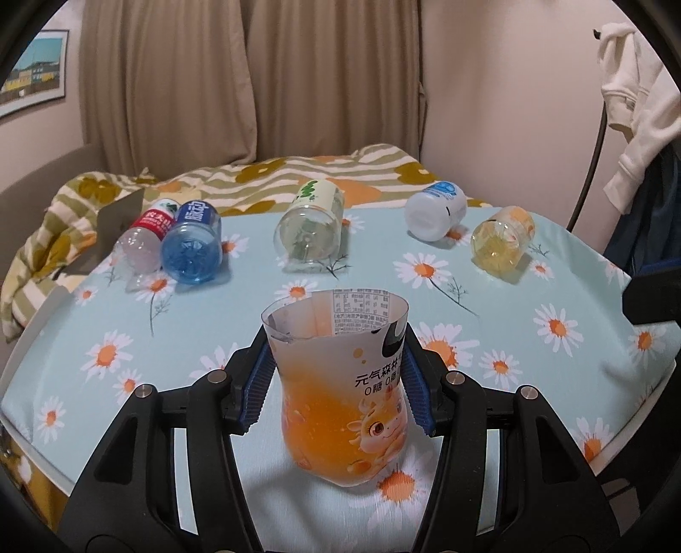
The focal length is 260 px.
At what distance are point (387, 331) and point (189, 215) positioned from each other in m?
0.245

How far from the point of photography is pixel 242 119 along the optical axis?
116.6 centimetres

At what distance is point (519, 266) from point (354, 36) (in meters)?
1.544

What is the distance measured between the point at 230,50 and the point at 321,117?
66.8 cm

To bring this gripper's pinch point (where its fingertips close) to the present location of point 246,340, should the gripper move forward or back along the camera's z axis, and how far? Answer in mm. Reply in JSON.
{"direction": "forward", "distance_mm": 58}

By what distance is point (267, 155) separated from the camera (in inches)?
55.12

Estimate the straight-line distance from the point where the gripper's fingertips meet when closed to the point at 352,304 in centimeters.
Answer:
1.6

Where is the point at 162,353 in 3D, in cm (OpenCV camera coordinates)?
(-14.4, 7.6, 16.9)

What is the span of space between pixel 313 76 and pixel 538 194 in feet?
4.147

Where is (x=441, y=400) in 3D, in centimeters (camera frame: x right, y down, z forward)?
(3.2, 4.4, 6.9)

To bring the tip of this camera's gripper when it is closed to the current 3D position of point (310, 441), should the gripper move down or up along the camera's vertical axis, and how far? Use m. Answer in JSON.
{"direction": "down", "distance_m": 0.035}

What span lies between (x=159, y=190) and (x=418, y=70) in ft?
4.933

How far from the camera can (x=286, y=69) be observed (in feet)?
3.786

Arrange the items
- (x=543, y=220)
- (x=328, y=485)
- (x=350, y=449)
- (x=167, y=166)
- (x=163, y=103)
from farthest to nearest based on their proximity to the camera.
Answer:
(x=167, y=166)
(x=163, y=103)
(x=543, y=220)
(x=328, y=485)
(x=350, y=449)

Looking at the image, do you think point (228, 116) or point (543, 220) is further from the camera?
point (228, 116)

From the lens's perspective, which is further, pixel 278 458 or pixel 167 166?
pixel 167 166

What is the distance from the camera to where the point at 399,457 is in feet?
0.375

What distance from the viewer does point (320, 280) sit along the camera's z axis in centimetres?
24.9

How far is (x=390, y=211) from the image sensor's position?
0.372m

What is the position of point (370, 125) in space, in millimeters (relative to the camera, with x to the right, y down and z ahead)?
(200, -834, 1460)

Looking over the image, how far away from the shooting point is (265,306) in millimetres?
220

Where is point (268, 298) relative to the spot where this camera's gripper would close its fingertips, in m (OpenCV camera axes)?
(-0.062, -0.001, 0.097)

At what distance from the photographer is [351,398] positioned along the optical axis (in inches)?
3.13

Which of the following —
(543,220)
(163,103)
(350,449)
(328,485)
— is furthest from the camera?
(163,103)

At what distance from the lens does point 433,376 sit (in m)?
0.077

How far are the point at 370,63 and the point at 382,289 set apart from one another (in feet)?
5.065

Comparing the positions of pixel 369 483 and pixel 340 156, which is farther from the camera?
pixel 340 156
